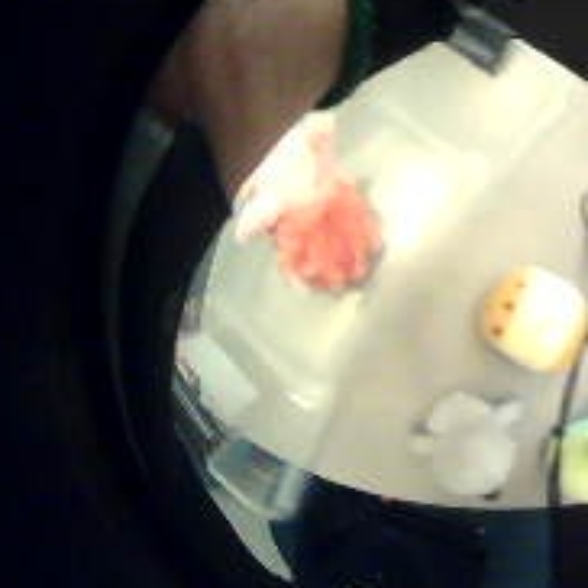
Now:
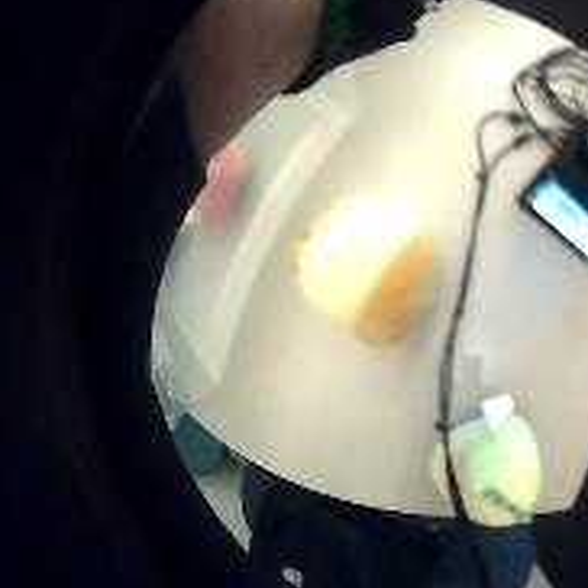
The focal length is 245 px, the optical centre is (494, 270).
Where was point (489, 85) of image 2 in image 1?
[584, 167]
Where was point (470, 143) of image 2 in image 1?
[577, 217]
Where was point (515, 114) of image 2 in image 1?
out of view
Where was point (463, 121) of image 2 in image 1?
[566, 200]
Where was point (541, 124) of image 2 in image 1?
out of view
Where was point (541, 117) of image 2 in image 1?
out of view
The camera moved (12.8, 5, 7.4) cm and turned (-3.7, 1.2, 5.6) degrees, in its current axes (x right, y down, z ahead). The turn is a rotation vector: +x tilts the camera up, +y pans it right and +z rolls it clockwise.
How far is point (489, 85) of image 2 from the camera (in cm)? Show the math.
Match in image 1: (584, 167)
Lens distortion: too large to triangulate
Depth ~ 28.5 cm
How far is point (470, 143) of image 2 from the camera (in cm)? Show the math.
Match in image 1: (577, 217)
Lens distortion: too large to triangulate
Depth ~ 27.8 cm
